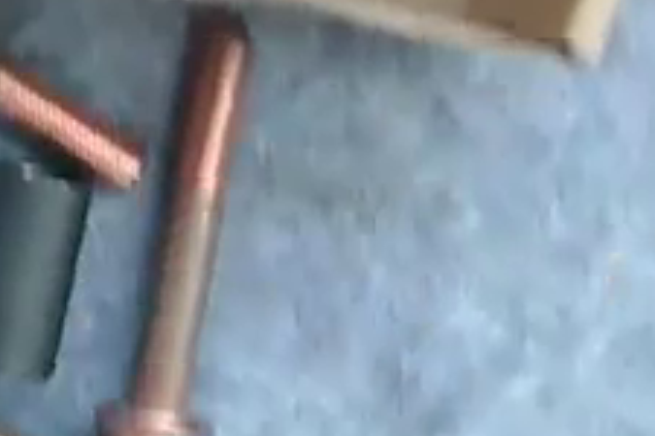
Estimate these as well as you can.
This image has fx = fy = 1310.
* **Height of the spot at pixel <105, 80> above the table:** 0 millimeters
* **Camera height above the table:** 218 millimeters
